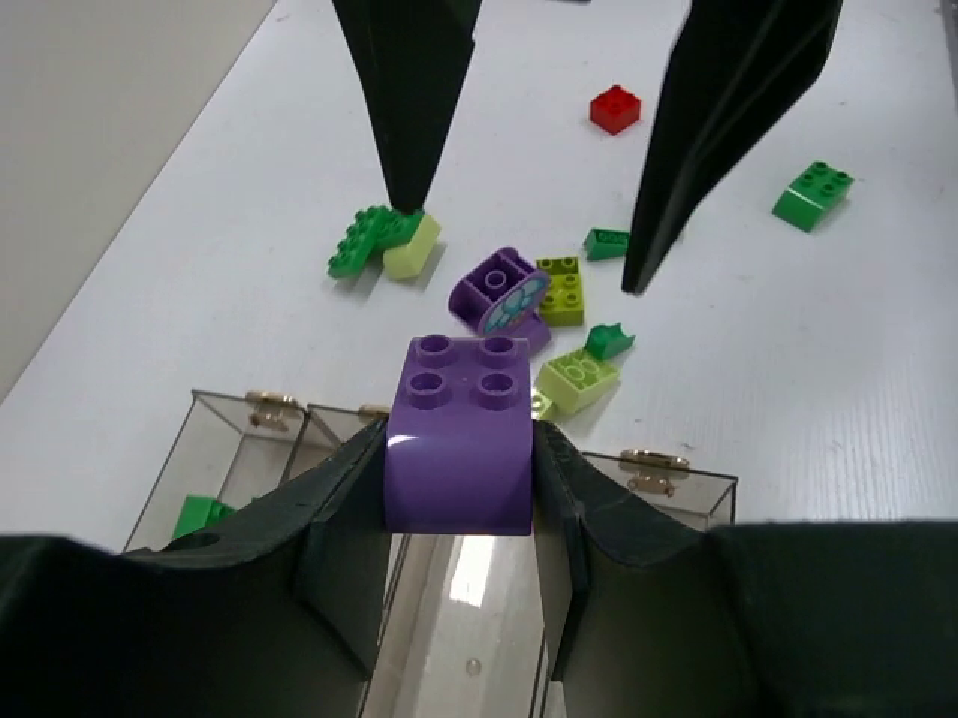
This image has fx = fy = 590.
Input: Would a finger opening of 7 centimetres be wide enough for the purple brick @ <457, 477>? Answer yes or no.
Output: yes
Input: Using the yellow-green brick @ <404, 262> as the origin, is the purple brick @ <457, 477> up or down along the image's vertical axis?
Output: down
Input: So to get the purple brick @ <457, 477> to the yellow-green brick @ <404, 262>, are we moving it closer to the camera or farther from the camera?
Output: farther
